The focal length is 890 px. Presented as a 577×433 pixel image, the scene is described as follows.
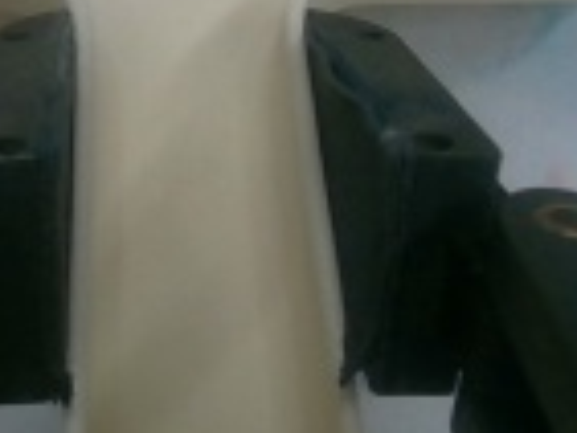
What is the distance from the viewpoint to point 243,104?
0.116 m

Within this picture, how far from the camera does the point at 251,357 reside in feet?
0.349

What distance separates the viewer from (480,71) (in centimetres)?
14.4

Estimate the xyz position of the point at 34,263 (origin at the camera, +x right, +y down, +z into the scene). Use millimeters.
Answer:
(-22, 4, 74)

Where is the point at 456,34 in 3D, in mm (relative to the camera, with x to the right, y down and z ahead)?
(26, -29, 144)

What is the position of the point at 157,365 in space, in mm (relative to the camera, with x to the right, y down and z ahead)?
(-16, 18, 105)

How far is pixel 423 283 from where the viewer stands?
0.079 meters

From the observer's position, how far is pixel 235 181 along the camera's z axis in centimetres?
11.2

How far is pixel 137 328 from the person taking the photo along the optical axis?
0.106 metres

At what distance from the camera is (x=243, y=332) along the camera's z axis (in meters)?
0.107

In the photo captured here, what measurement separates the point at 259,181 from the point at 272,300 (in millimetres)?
15

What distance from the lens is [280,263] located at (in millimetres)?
108

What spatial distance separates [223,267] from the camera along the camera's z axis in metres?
0.109
